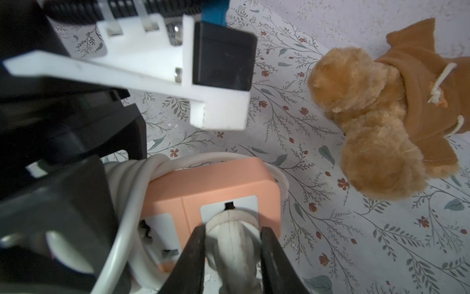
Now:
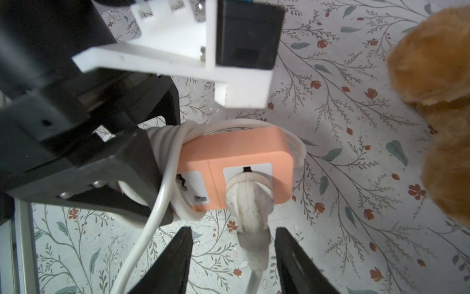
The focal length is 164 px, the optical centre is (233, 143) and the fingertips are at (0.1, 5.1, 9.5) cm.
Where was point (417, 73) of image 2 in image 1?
[324, 88]
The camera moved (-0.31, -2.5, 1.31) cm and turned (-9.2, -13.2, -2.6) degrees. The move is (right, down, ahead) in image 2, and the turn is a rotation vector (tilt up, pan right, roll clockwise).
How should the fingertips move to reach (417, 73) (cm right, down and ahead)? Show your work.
Match in image 1: (324, 88)
Lens distortion: small
With the camera's turn undone = (324, 88) rotated by (9.2, 13.2, 2.6) degrees = (396, 49)
Shift in y = 49 − 73 = -24 px
Pixels from centre = 49 − 143 = -94 px
Depth = (focal length × move down − pixels from centre × move ahead) / shift = (164 × (-2.5) − (-94) × 1.31) / (-24) = (-410 − (-123.14)) / (-24) = -286.86 / (-24) = 12.0 cm
Right of the camera ≈ 13.5 cm
Down from the camera ≈ -4.8 cm
Offset = (right, down, depth) − fingertips = (13.5, -4.8, 12.0) − (0.1, 5.1, 9.5) = (13.4, -9.9, 2.5) cm
Between the fingers? no
